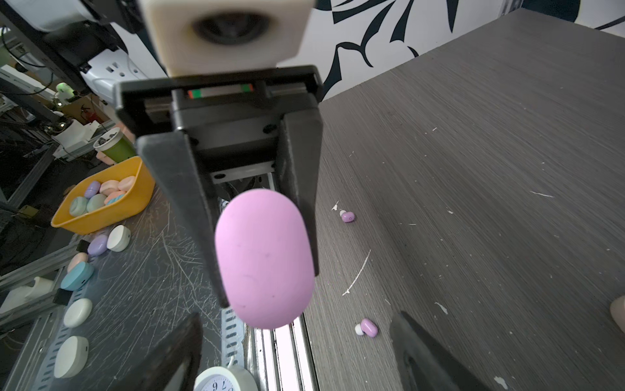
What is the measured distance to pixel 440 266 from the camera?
0.983 ft

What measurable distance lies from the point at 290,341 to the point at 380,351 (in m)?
0.119

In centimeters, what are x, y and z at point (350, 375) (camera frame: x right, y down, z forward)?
(6.2, 20.4, 26.9)

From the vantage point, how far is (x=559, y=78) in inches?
16.02

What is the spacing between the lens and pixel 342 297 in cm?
31.9

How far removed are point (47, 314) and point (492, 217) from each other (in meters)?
0.886

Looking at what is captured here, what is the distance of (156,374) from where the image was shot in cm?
6.4

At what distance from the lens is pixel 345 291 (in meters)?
0.322

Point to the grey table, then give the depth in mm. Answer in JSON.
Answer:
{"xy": [474, 170], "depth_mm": 360}

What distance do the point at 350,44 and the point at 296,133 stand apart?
610 millimetres

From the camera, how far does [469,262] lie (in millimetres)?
291

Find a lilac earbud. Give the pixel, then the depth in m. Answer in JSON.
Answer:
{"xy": [368, 328], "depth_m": 0.279}

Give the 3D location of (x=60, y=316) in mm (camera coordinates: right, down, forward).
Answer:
(-517, 242, 472)

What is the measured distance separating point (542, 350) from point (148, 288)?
0.593 m

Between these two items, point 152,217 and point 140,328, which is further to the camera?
point 152,217

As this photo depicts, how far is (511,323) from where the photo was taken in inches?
9.74

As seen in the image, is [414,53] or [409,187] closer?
[409,187]

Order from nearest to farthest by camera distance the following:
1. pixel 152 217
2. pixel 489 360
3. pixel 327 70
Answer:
pixel 489 360 < pixel 152 217 < pixel 327 70

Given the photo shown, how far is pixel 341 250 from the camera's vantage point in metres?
0.358
